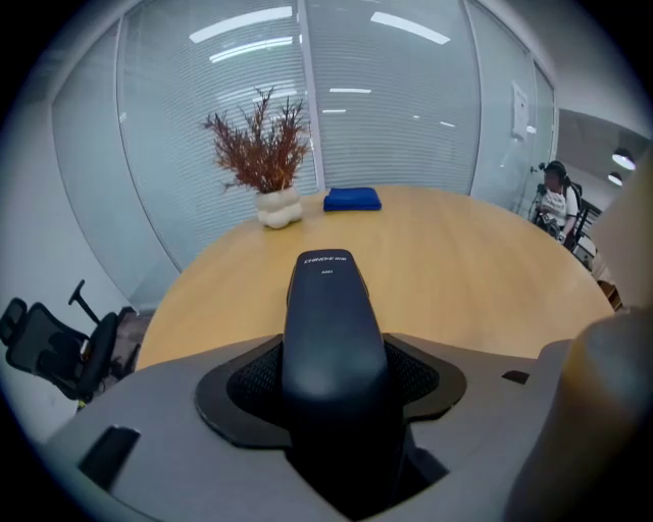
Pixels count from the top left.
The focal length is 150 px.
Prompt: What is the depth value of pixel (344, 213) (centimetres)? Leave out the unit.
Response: 35.9

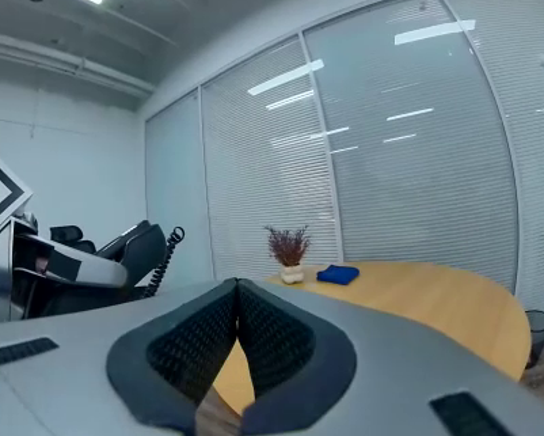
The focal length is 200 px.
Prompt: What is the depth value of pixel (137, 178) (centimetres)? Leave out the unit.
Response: 214.2

